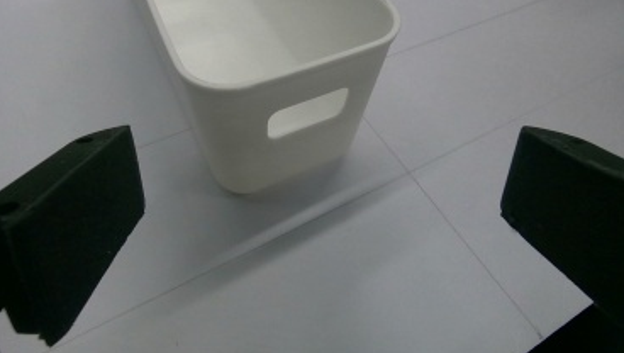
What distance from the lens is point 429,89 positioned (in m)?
0.269

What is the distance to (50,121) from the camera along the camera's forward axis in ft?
0.752

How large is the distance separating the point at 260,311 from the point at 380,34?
0.469 feet

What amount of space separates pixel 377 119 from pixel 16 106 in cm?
24.0

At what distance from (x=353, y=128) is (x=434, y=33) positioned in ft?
0.514

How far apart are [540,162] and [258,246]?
14.8cm

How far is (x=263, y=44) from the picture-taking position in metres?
0.279

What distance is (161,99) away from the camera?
9.67 inches

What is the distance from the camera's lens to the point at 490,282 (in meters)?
0.198

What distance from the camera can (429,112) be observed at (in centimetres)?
25.7

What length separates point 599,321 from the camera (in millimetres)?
192

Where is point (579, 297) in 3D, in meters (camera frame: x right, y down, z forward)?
(0.140, 0.064, 0.198)

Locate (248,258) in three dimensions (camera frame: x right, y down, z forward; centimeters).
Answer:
(-3.4, 4.3, 19.3)

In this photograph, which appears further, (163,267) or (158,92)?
(158,92)

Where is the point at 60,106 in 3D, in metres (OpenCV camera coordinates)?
(-0.167, -0.047, 0.236)

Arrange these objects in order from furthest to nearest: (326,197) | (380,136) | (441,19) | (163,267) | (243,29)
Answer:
1. (441,19)
2. (243,29)
3. (380,136)
4. (326,197)
5. (163,267)

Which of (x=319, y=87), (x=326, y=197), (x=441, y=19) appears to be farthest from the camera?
(x=441, y=19)

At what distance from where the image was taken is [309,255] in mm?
197

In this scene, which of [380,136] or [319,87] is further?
[380,136]

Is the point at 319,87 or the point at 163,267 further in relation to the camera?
the point at 163,267

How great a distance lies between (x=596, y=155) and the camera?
6.9cm

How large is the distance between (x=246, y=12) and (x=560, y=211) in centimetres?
28.4

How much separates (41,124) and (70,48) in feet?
0.242
